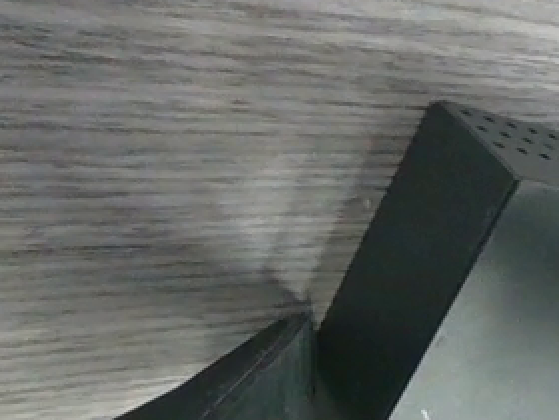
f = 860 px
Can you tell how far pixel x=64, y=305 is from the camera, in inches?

5.3 inches

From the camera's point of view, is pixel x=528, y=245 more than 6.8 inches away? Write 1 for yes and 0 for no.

0

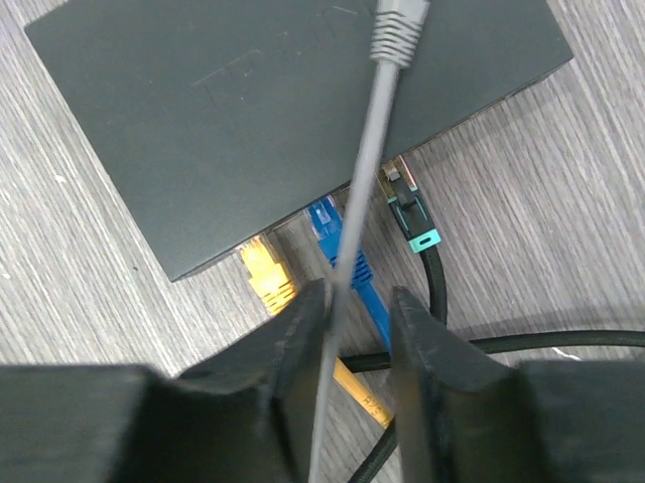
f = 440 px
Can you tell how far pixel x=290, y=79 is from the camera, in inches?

5.8 inches

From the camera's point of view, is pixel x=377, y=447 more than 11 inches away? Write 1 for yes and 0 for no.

0

